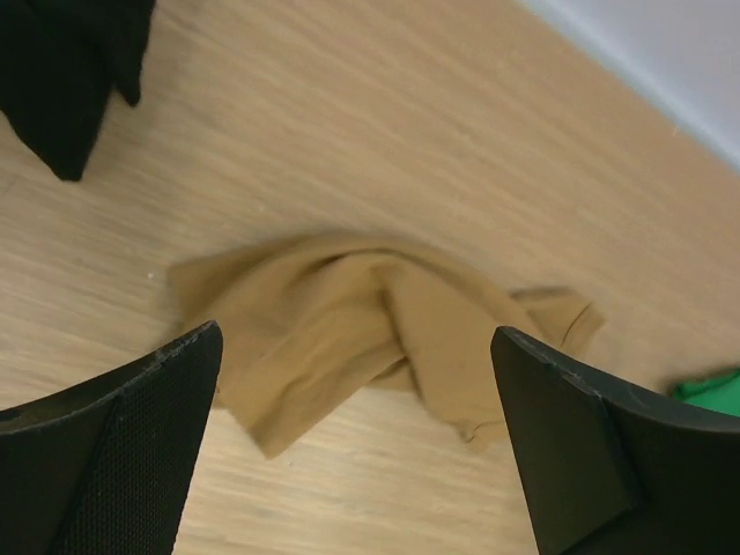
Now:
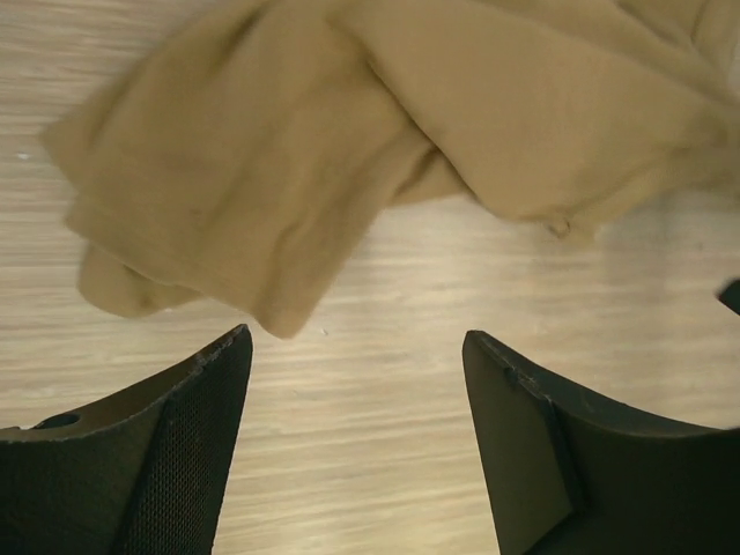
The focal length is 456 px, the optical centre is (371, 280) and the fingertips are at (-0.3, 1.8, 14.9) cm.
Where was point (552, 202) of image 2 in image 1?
[466, 416]
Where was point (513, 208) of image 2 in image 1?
[442, 412]
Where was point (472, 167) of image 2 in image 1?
[426, 377]
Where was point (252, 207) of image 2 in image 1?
[282, 359]
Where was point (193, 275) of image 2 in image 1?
[228, 392]
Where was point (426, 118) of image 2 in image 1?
[409, 339]
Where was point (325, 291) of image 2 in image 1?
[305, 431]
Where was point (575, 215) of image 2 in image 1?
[478, 429]
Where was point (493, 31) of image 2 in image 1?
[458, 305]
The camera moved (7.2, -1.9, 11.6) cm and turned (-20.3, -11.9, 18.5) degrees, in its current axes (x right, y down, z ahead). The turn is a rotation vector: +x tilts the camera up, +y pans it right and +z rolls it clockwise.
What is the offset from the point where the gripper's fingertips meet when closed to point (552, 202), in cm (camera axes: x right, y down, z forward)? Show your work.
Same point in image 1: (466, 416)
Lens distortion: small, but the parallax is too slight for a reliable depth
Depth ≈ 28.1 cm
Right of the camera = (x - centre x) × depth / focal length = (552 - 371) × 28.1 / 456 = 11.2 cm
Down from the camera = (y - centre y) × depth / focal length = (202 - 280) × 28.1 / 456 = -4.8 cm
From the fingertips = (right, down, depth) - fingertips = (11.2, -4.8, 28.1) - (-0.3, 1.8, 14.9) = (11.5, -6.6, 13.2) cm
If I closed now, would that point be between the fingertips? no
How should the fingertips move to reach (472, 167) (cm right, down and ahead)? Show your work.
Same point in image 1: (426, 377)
Lens distortion: small
Corrected for the turn = (426, 377) rotated by (20.3, 11.9, -18.5) degrees = (528, 177)
Parallax in x = 528 - 472 = 56 px
Pixels from centre = 528 - 371 = 157 px
Depth = (focal length × move right - pixels from centre × move ahead) / parallax = (456 × 7.2 - 157 × 11.6) / 56 = (3283.2 - 1821.2) / 56 = 1462 / 56 = 26.1 cm
Right of the camera = (x - centre x) × depth / focal length = (472 - 371) × 26.1 / 456 = 5.8 cm
Down from the camera = (y - centre y) × depth / focal length = (167 - 280) × 26.1 / 456 = -6.5 cm
From the fingertips = (right, down, depth) - fingertips = (5.8, -6.5, 26.1) - (-0.3, 1.8, 14.9) = (6.1, -8.3, 11.2) cm
If I closed now, would that point be between the fingertips? no
